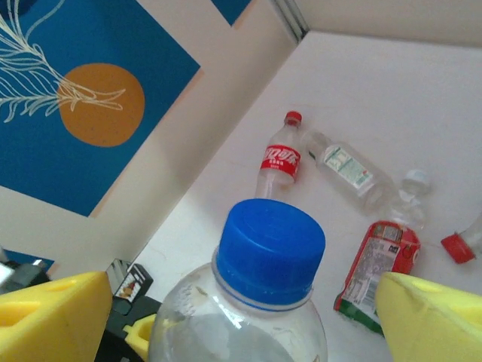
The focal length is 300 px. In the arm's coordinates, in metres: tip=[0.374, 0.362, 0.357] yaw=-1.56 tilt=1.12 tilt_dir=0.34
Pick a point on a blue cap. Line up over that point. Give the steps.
Blue cap: at (269, 241)
Spot straight below the gripper: (243, 286)
Gap right in the picture ≈ 0.017 m
Gap up in the picture ≈ 0.008 m
Picture right, in the arm's axes = (cos(yaw), sin(yaw)) = (cos(-1.56), sin(-1.56)) = (0.011, -1.000)
Picture up, in the arm's axes = (-sin(yaw), cos(yaw)) = (1.000, 0.011)
Move = gap right * picture right + gap up * picture up = 0.017 * (0.011, -1.000) + 0.008 * (1.000, 0.011) = (0.008, -0.017) m
Target = tip + move = (0.374, 0.362) + (0.008, -0.017) = (0.382, 0.345) m
Length of the move = sqrt(0.008^2 + (-0.017)^2) = 0.019 m
Lined up to begin with (within 0.02 m)? 0.019 < 0.02, so yes
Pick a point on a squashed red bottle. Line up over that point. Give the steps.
Squashed red bottle: at (376, 264)
Spot straight below the gripper: (243, 286)
Gap right in the picture ≈ -0.006 m (as if seen from straight overhead; perspective puts the point's pixel right of the landing spot)
Gap up in the picture ≈ 0.075 m
Picture right, in the arm's axes = (cos(yaw), sin(yaw)) = (cos(-1.56), sin(-1.56)) = (0.011, -1.000)
Picture up, in the arm's axes = (-sin(yaw), cos(yaw)) = (1.000, 0.011)
Move = gap right * picture right + gap up * picture up = -0.006 * (0.011, -1.000) + 0.075 * (1.000, 0.011) = (0.075, 0.007) m
Target = tip + move = (0.374, 0.362) + (0.075, 0.007) = (0.449, 0.369) m
Length of the move = sqrt(0.075^2 + 0.007^2) = 0.075 m
Lined up to begin with (within 0.02 m)? 0.075 >= 0.02, so no
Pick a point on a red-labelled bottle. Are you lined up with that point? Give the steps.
Red-labelled bottle: at (280, 154)
Spot straight below the gripper: (243, 286)
Gap right in the picture ≈ -0.116 m (as if seen from straight overhead; perspective puts the point's pixel right of the landing spot)
Gap up in the picture ≈ 0.275 m
Picture right, in the arm's axes = (cos(yaw), sin(yaw)) = (cos(-1.56), sin(-1.56)) = (0.011, -1.000)
Picture up, in the arm's axes = (-sin(yaw), cos(yaw)) = (1.000, 0.011)
Move = gap right * picture right + gap up * picture up = -0.116 * (0.011, -1.000) + 0.275 * (1.000, 0.011) = (0.274, 0.119) m
Target = tip + move = (0.374, 0.362) + (0.274, 0.119) = (0.648, 0.481) m
Length of the move = sqrt(0.274^2 + 0.119^2) = 0.299 m
Lined up (within 0.02 m)? 0.299 >= 0.02, so no
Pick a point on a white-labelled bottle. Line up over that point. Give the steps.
White-labelled bottle: at (346, 170)
Spot straight below the gripper: (243, 286)
Gap right in the picture ≈ -0.017 m (as if seen from straight overhead; perspective puts the point's pixel right of the landing spot)
Gap up in the picture ≈ 0.208 m
Picture right, in the arm's axes = (cos(yaw), sin(yaw)) = (cos(-1.56), sin(-1.56)) = (0.011, -1.000)
Picture up, in the arm's axes = (-sin(yaw), cos(yaw)) = (1.000, 0.011)
Move = gap right * picture right + gap up * picture up = -0.017 * (0.011, -1.000) + 0.208 * (1.000, 0.011) = (0.208, 0.019) m
Target = tip + move = (0.374, 0.362) + (0.208, 0.019) = (0.582, 0.381) m
Length of the move = sqrt(0.208^2 + 0.019^2) = 0.209 m
Lined up to begin with (within 0.02 m)? 0.209 >= 0.02, so no
